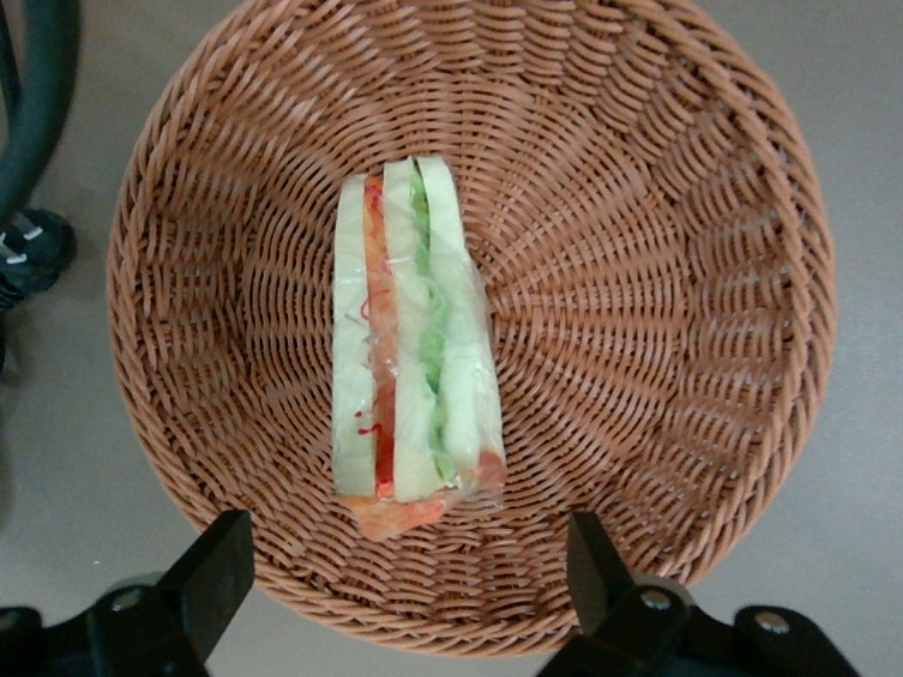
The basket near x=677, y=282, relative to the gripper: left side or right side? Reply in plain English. Right, no doubt.
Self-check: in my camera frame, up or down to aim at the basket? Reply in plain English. Up.
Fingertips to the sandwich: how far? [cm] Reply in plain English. The fingertips are 5.1 centimetres from the sandwich.
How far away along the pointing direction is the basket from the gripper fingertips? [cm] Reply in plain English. 9.3 centimetres from the fingertips.
